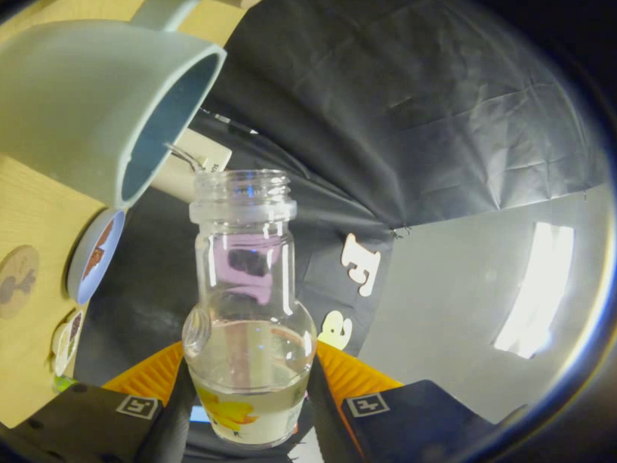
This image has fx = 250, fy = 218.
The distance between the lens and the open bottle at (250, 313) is 9 cm.
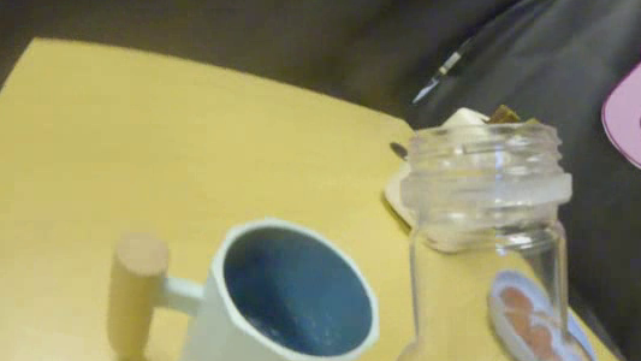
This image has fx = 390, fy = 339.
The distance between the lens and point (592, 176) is 70 cm.
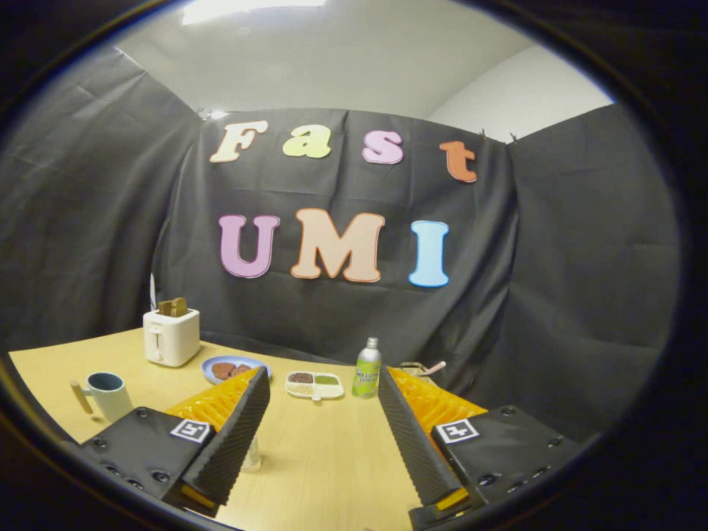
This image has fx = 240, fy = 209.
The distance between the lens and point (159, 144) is 80 cm.
